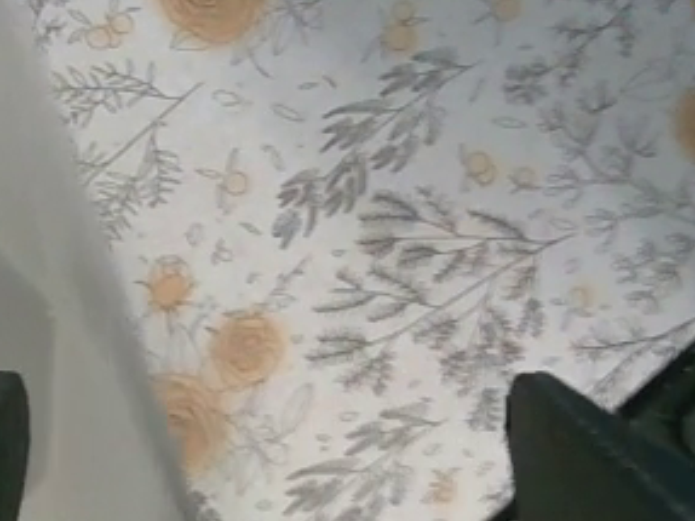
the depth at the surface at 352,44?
42 cm
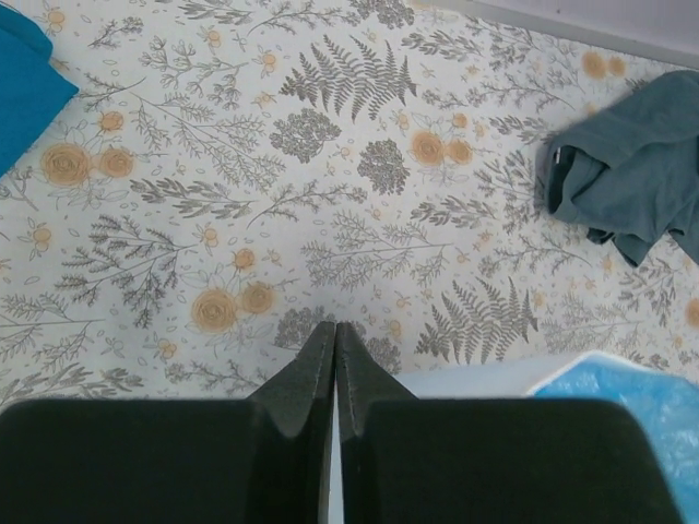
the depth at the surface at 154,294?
41 cm
